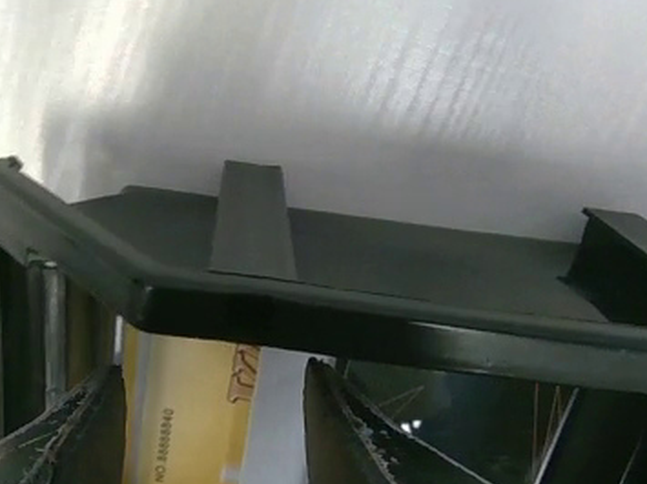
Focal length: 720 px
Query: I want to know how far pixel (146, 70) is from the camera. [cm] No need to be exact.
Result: about 17 centimetres
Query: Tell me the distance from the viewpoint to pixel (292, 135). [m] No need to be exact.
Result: about 0.18 metres
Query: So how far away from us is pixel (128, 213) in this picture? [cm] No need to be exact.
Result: about 15 centimetres
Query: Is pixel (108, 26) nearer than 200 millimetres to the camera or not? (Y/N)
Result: Y
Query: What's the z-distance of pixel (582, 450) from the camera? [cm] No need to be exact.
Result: about 19 centimetres
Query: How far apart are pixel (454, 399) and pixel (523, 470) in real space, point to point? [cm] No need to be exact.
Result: about 3 centimetres
